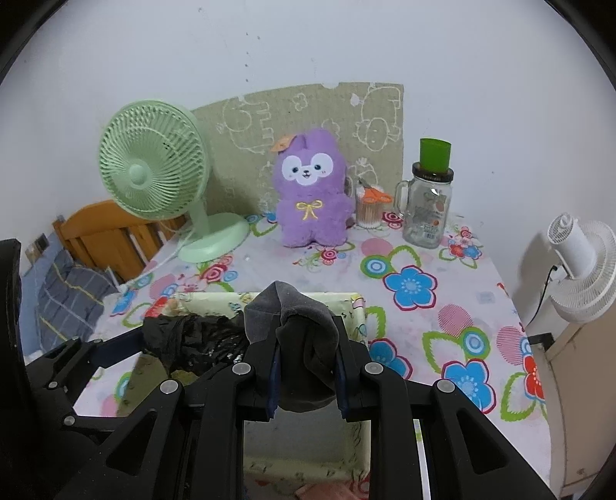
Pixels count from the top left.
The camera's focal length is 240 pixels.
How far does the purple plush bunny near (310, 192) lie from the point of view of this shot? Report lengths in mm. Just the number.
386

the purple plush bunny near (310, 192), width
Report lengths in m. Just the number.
0.12

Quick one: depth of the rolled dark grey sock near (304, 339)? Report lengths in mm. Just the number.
95

